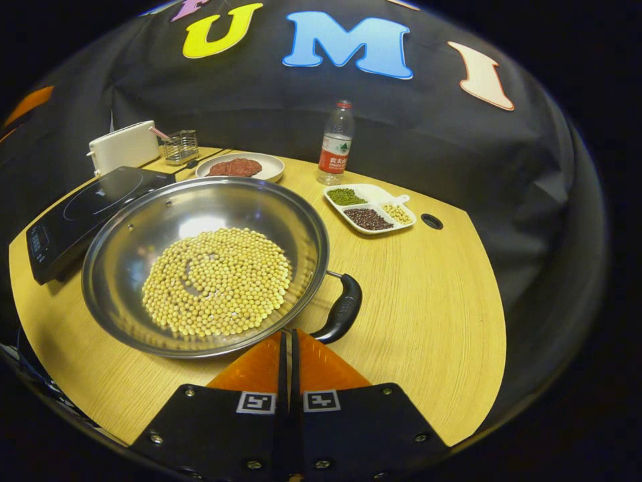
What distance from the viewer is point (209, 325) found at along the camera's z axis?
171 mm

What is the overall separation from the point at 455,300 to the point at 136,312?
0.411m

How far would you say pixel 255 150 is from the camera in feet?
1.977

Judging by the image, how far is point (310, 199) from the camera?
427 mm

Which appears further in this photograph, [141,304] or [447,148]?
[447,148]

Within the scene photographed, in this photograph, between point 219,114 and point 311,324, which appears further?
point 219,114

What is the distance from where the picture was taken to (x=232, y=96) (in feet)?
1.587

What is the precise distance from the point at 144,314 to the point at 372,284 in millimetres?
277

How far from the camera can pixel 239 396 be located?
57mm

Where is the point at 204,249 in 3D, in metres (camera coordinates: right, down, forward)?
(-0.147, 0.012, 0.241)

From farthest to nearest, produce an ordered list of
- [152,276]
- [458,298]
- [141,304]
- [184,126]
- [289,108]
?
[184,126], [289,108], [458,298], [152,276], [141,304]

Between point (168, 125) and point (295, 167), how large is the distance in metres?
0.573

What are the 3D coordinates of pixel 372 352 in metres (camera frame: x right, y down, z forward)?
(0.060, 0.131, 0.193)

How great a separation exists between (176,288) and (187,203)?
143mm

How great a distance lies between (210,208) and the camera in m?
0.274

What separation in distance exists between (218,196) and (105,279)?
202 mm

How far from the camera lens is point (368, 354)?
191 millimetres

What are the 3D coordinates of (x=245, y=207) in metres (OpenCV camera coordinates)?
(-0.105, -0.054, 0.281)

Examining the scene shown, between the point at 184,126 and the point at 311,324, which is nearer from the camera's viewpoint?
the point at 311,324

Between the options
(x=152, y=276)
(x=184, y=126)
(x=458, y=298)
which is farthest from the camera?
(x=184, y=126)

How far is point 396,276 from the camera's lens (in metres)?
0.289

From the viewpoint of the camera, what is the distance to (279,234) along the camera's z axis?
26.5 cm

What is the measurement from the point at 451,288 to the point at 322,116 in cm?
54.5
